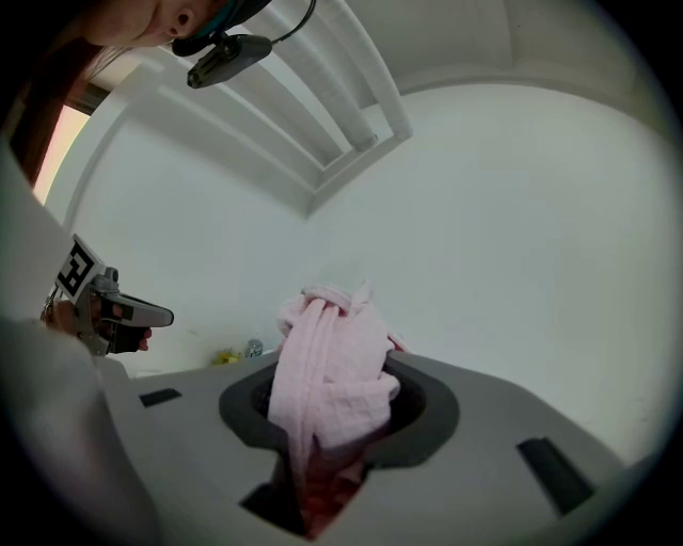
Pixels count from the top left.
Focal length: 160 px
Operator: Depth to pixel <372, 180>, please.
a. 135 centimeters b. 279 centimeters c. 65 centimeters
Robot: c.
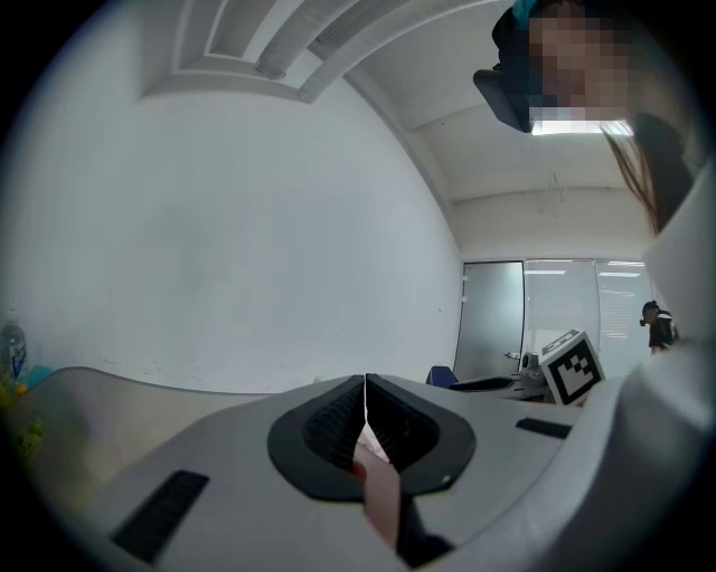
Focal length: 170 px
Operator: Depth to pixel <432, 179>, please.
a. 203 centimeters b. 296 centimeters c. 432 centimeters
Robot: a.
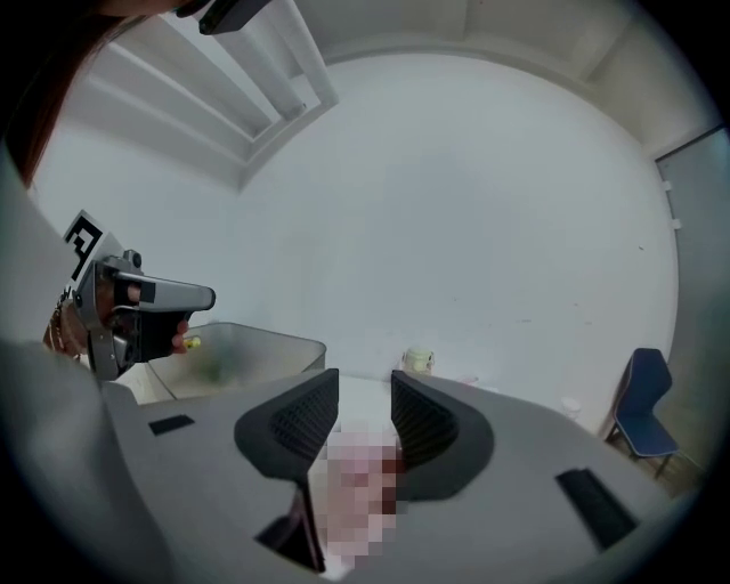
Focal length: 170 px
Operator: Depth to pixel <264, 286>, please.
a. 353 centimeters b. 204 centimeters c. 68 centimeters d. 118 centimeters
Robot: c.
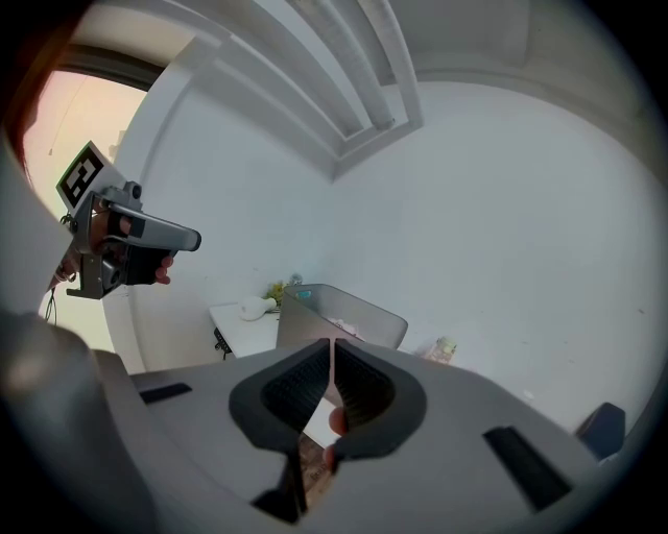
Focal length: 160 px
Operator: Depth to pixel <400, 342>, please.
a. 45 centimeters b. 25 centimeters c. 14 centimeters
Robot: a.
